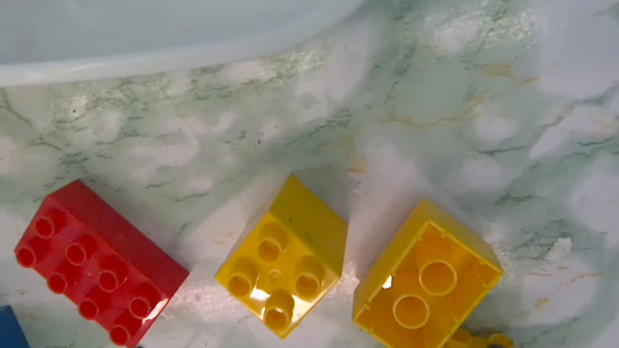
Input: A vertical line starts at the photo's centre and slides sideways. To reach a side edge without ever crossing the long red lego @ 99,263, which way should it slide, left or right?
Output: Right
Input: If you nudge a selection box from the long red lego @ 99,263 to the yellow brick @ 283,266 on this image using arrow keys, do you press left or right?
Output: Right
